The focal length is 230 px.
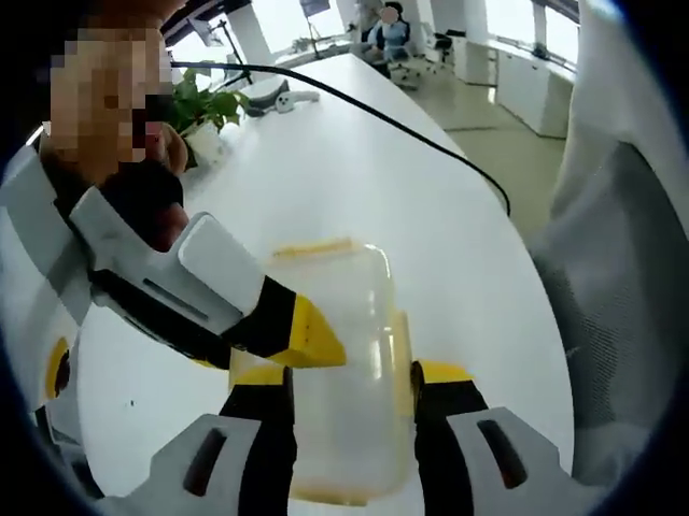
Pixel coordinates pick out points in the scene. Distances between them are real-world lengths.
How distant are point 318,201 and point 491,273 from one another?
0.763 ft

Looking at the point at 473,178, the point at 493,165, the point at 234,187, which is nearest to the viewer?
the point at 473,178

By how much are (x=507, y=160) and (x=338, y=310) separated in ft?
6.19

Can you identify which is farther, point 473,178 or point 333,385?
point 473,178

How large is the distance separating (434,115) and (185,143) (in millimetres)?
2218

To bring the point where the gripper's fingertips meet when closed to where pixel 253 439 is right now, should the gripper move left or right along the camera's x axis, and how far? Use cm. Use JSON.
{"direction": "left", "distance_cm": 2.7}

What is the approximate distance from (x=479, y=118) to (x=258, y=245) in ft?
8.04

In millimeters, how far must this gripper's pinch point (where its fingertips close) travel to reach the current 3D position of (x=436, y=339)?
100

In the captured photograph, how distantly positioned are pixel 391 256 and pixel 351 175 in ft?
0.49

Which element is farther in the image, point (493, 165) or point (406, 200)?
point (493, 165)

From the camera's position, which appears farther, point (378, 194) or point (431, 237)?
point (378, 194)

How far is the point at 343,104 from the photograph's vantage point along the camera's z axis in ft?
1.59

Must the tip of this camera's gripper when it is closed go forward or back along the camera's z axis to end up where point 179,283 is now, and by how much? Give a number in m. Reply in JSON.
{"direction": "back", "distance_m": 0.072}

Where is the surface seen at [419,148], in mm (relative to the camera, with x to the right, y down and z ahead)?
(110, -177, 324)

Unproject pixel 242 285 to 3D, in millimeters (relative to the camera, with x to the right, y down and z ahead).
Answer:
(-33, 8, 64)

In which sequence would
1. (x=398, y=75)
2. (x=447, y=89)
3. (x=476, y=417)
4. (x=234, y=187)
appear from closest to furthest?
(x=476, y=417)
(x=234, y=187)
(x=447, y=89)
(x=398, y=75)

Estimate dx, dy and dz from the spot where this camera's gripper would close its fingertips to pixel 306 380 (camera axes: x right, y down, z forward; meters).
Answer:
(-0.037, 0.057, 0.057)

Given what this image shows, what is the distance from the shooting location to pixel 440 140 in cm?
32.7

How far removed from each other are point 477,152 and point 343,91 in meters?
1.40

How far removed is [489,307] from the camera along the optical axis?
18.4 centimetres

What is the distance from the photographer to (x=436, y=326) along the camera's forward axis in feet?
0.62

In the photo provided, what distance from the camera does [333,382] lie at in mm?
174

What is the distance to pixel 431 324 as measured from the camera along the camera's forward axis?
0.627 feet

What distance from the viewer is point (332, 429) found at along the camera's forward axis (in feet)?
0.50

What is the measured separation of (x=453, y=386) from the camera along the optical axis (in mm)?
76

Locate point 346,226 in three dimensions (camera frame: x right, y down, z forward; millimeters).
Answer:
(-5, -39, 269)

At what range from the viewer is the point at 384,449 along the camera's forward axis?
139mm
